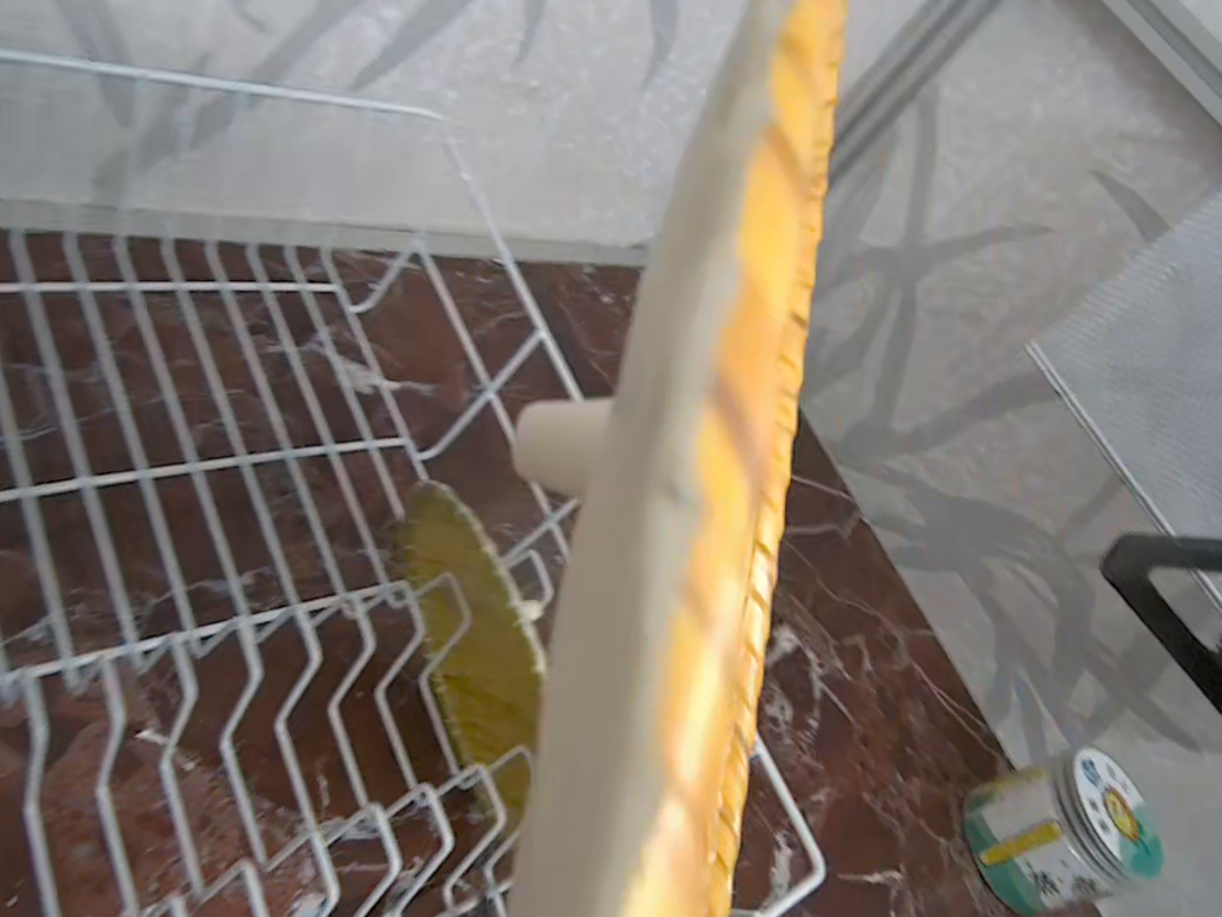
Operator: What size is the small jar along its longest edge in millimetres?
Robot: Measured end to end, the small jar is approximately 111mm.
